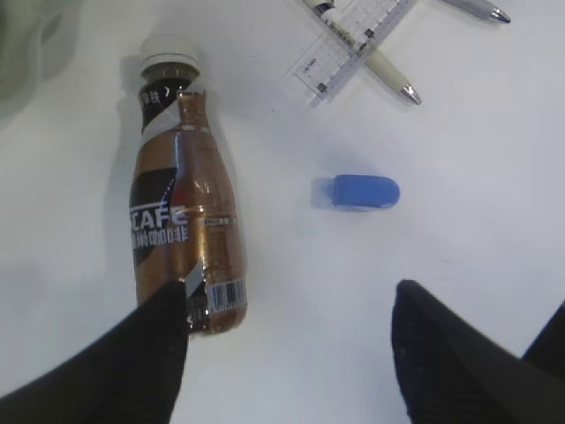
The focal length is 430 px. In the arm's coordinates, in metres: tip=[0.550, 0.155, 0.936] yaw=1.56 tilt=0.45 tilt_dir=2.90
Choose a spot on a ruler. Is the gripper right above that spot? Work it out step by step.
Ruler: pixel (350, 45)
Where the gripper would land: (260, 263)
Error right in the picture ≈ 0.057 m
Error up in the picture ≈ 0.146 m
Picture right, in the arm's axes = (cos(yaw), sin(yaw)) = (cos(1.56), sin(1.56)) = (0.011, 1.000)
Picture up, in the arm's axes = (-sin(yaw), cos(yaw)) = (-1.000, 0.011)
Move = error right × picture right + error up × picture up = 0.057 × (0.011, 1.000) + 0.146 × (-1.000, 0.011) = (-0.145, 0.059) m
New position = tip + move = (0.550, 0.155) + (-0.145, 0.059) = (0.405, 0.214) m
Length of the move = √((-0.145)² + 0.059²) = 0.157 m
Lined up (within 0.02 m)? 0.157 ≥ 0.02, so no
